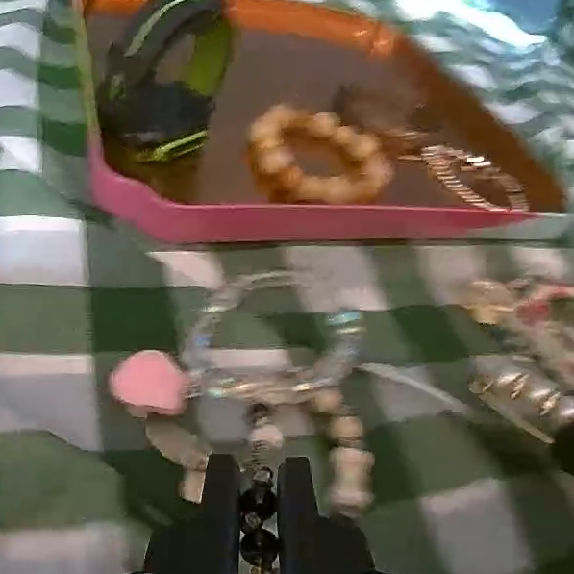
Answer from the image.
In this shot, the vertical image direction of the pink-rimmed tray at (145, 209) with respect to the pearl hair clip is up.
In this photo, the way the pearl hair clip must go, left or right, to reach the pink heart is left.
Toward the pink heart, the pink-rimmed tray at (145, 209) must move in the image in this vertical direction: down.
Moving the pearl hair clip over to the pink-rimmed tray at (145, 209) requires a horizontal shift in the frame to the left.
